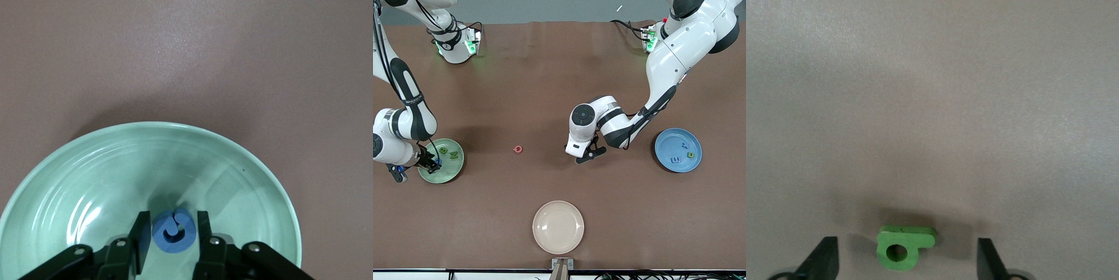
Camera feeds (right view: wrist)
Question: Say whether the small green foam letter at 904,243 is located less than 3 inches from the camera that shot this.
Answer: no

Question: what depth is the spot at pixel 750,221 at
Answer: 6.2 inches

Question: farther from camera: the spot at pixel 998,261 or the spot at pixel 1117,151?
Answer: the spot at pixel 1117,151

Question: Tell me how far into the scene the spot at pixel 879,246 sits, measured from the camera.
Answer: 5.9 inches

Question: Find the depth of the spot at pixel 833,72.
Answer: 5.8 inches

